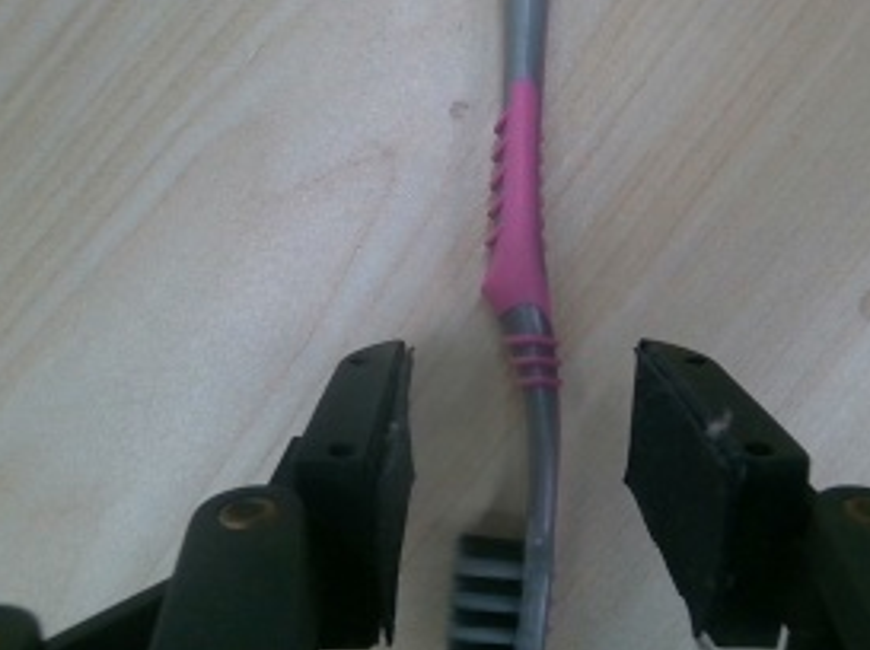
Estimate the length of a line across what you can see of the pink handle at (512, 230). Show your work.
Real size ~ 3.6 cm
Endpoints: (507, 101), (516, 304)
Size in pixels = sqrt((516 - 507)**2 + (304 - 101)**2) = 203 px
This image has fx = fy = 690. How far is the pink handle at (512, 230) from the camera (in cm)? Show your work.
Distance = focal length * real size / size in pixels = 690 * 3.6 / 203 = 12.2 cm
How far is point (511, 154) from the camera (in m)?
0.12
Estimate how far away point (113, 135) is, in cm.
12.0
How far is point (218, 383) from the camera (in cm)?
12.2
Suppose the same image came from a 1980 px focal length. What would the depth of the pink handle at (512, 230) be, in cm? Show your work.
Distance = focal length * real size / size in pixels = 1980 * 3.6 / 203 = 35.1 cm
